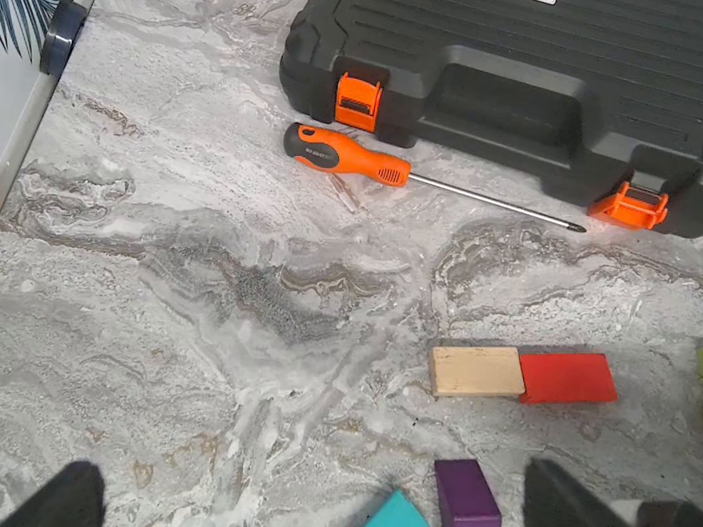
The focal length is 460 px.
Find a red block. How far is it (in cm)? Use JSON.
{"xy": [561, 377], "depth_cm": 31.1}
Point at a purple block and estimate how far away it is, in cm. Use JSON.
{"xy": [470, 513], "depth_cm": 26.9}
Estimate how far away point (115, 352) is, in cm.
33.8
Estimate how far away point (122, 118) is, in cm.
43.4
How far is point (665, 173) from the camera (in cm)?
32.6
